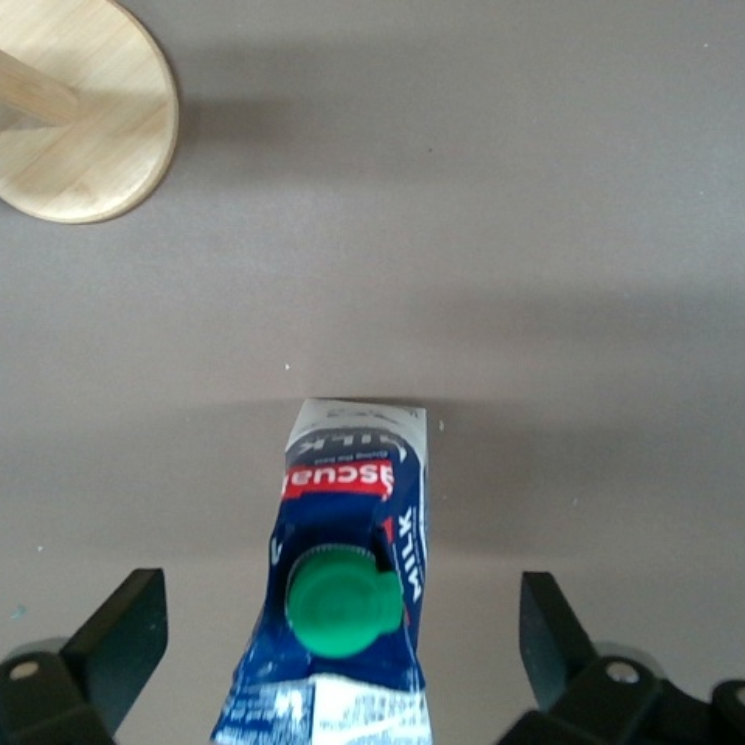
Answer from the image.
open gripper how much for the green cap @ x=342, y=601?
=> 3.5 cm
